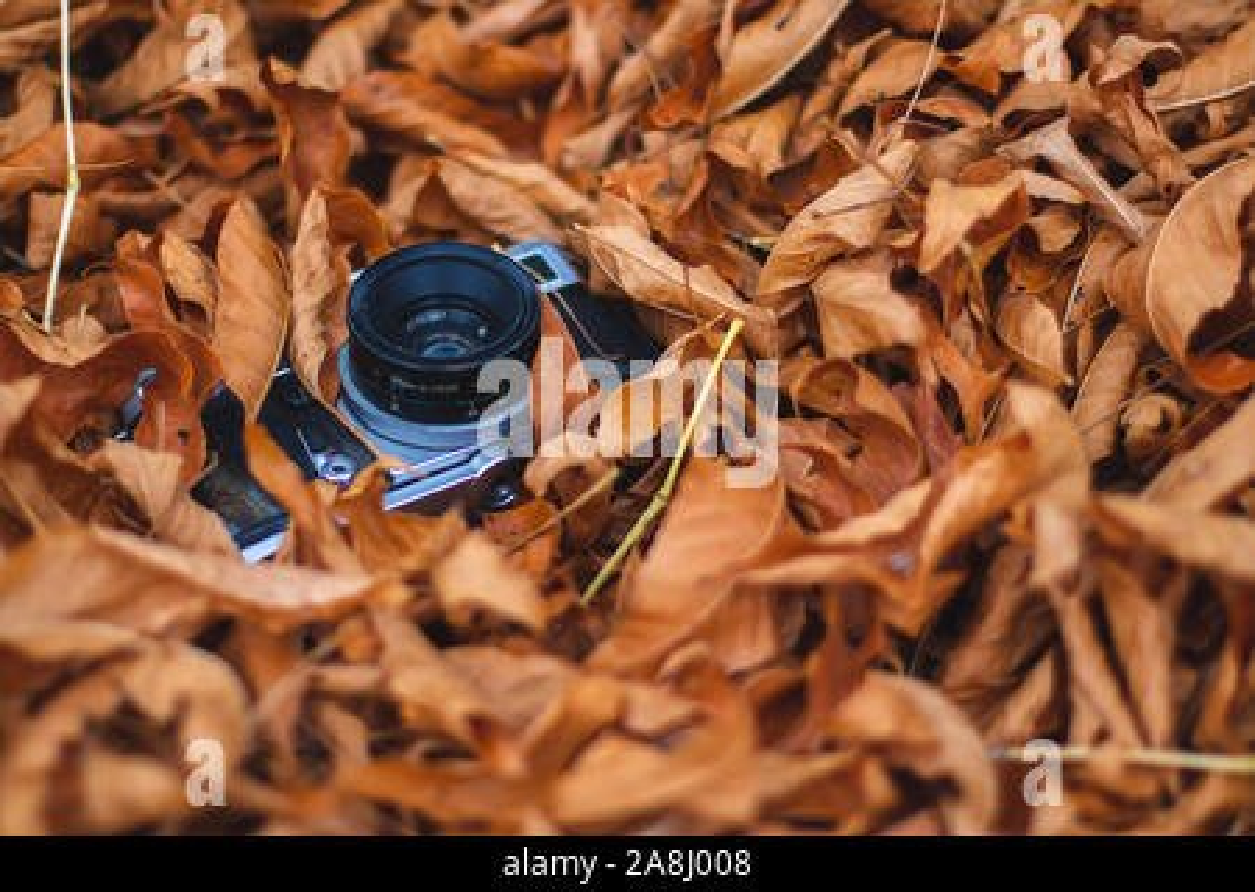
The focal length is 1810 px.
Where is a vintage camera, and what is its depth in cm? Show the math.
Location: (416, 383)
Opposite edges: (210, 505), (584, 288)
Apparent span = sqrt((584 - 210)^2 + (505 - 288)^2) = 432 px
Actual span: about 11.9 cm
Distance from the camera = focal length * actual span / apparent span = 1810 * 11.9 / 432 = 49.9 cm
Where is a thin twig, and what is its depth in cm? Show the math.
Location: (670, 472)
Opposite edges: (587, 603), (743, 321)
Apparent span = sqrt((743 - 587)^2 + (603 - 321)^2) = 322 px
Actual span: about 8.1 cm
Distance from the camera = focal length * actual span / apparent span = 1810 * 8.1 / 322 = 45.5 cm
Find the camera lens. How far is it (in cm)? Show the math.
Location: (436, 330)
Opposite edges: (347, 386), (525, 271)
Apparent span = sqrt((525 - 347)^2 + (386 - 271)^2) = 212 px
Actual span: about 6.0 cm
Distance from the camera = focal length * actual span / apparent span = 1810 * 6.0 / 212 = 51.2 cm
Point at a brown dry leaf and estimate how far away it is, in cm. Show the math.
Location: (249, 305)
Opposite edges: (246, 199), (252, 416)
Apparent span = sqrt((252 - 246)^2 + (416 - 199)^2) = 217 px
Actual span: about 6.0 cm
Distance from the camera = focal length * actual span / apparent span = 1810 * 6.0 / 217 = 50.0 cm
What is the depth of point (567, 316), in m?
0.526
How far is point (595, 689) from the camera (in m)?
0.400
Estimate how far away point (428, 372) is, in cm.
48.4
